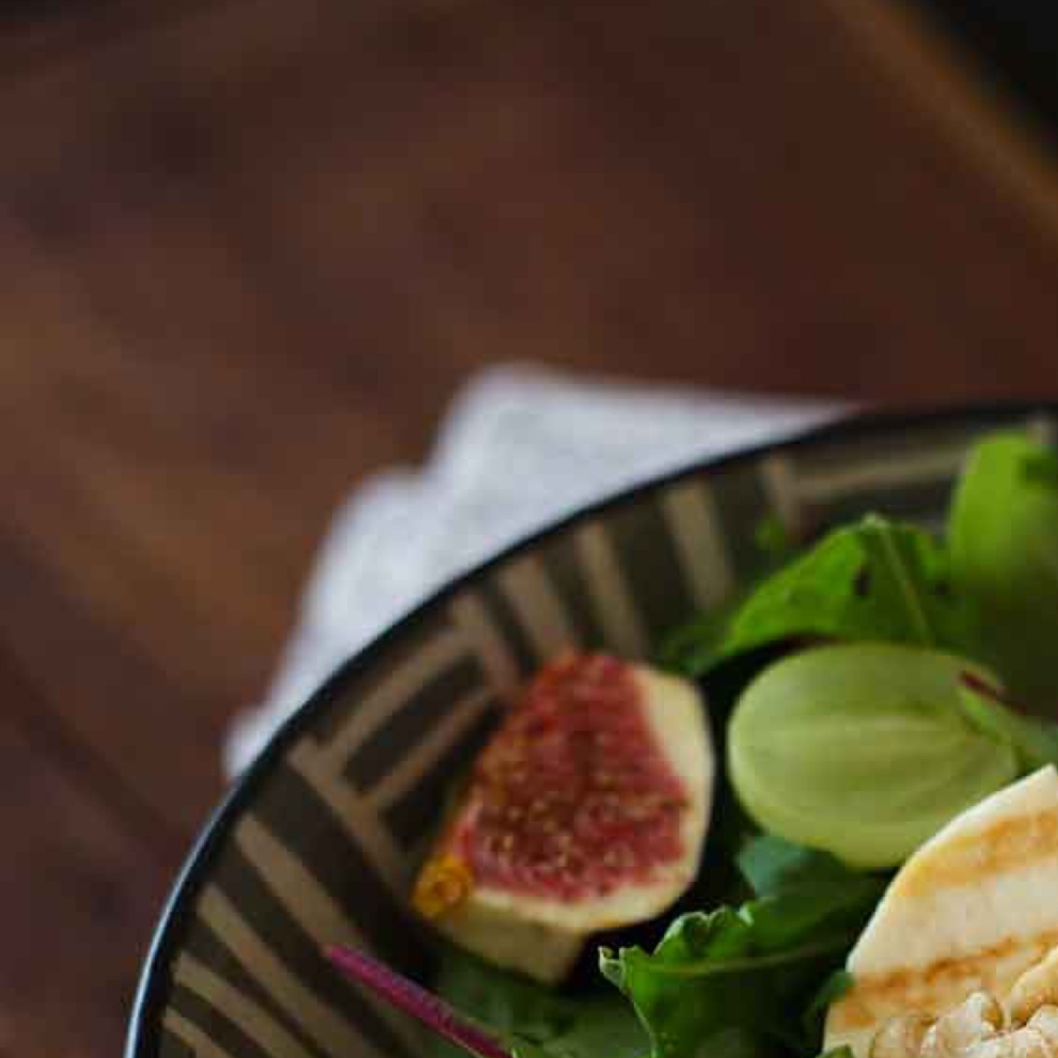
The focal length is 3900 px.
width of the halved green grape at column 861, row 749? Use a full sentence.
=> The halved green grape at column 861, row 749 has a width of 0.8 inches.
How far from the camera would you say the halved green grape at column 861, row 749 is? Use a full sentence.
=> From the lens, the halved green grape at column 861, row 749 is about 14.3 inches away.
